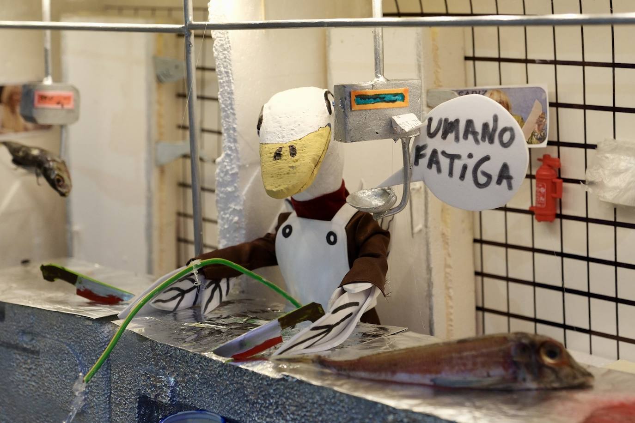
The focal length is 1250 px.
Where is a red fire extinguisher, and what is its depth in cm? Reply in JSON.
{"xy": [546, 189], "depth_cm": 118.3}
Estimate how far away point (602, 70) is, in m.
1.149
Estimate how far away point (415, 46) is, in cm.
119.2
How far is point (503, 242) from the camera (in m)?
1.246
